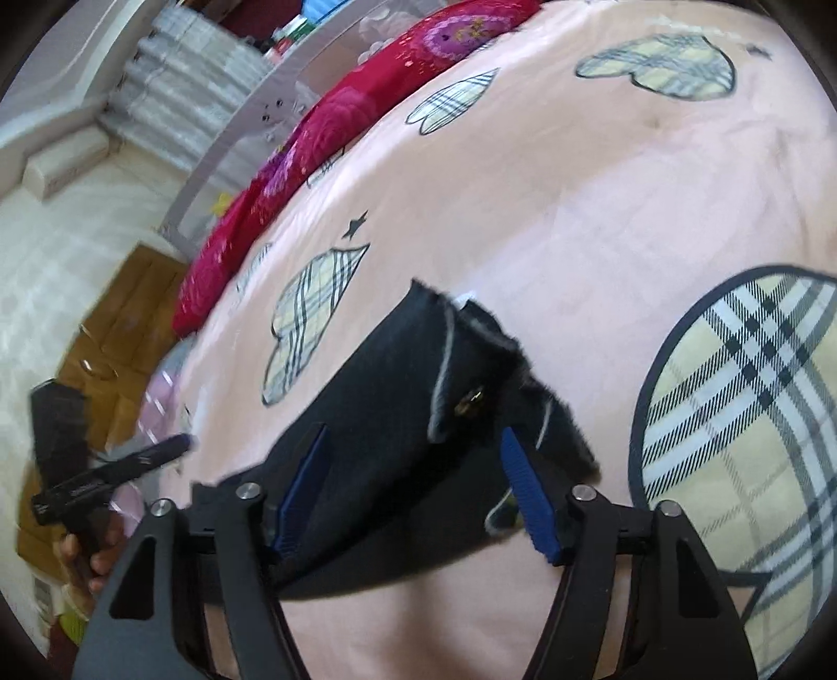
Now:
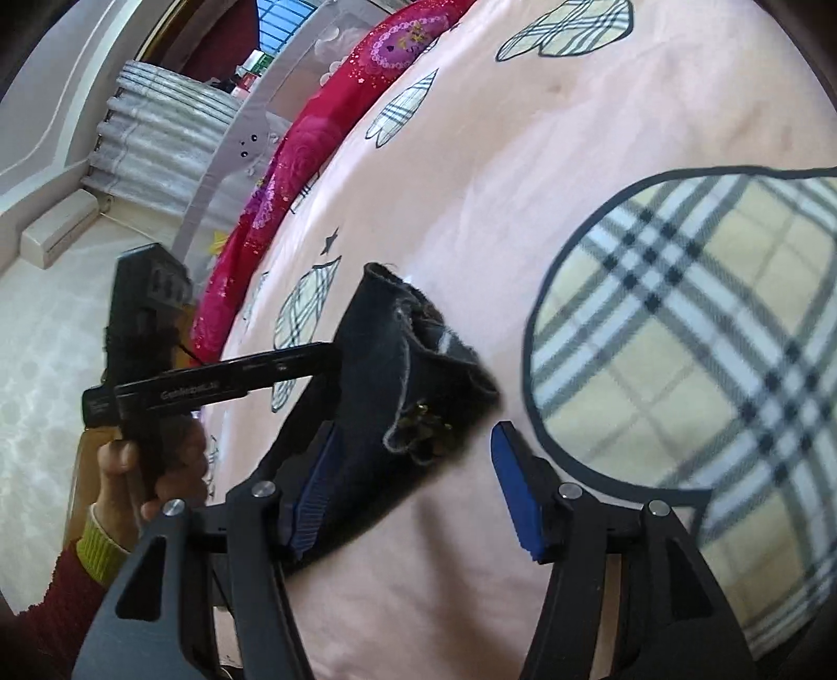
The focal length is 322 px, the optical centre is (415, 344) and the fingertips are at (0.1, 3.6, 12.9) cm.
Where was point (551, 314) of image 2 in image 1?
[670, 388]
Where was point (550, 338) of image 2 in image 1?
[667, 415]
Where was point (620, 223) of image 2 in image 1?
[746, 304]
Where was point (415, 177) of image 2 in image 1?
[479, 174]
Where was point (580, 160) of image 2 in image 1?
[700, 215]
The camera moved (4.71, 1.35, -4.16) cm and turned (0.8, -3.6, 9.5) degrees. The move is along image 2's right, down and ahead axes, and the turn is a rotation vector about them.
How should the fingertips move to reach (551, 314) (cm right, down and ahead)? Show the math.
In image 1: (670, 388)
Lens distortion: too large to triangulate
Estimated depth: about 13.0 cm
Right of the camera: about 5.9 cm
Down from the camera: about -1.3 cm
From the fingertips = (right, down, depth) - fingertips = (5.9, -1.3, 13.0) - (0.1, 3.6, 12.9) = (5.8, -4.9, 0.1) cm
Is that point where the fingertips would close? no
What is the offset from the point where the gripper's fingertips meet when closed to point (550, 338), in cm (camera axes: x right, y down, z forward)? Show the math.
In image 1: (667, 415)
Lens distortion: too large to triangulate
Estimated depth: about 12.7 cm
Right of the camera: about 5.7 cm
Down from the camera: about -0.2 cm
From the fingertips = (right, down, depth) - fingertips = (5.7, -0.2, 12.7) - (0.1, 3.6, 12.9) = (5.6, -3.8, -0.2) cm
Is that point where the fingertips would close? no
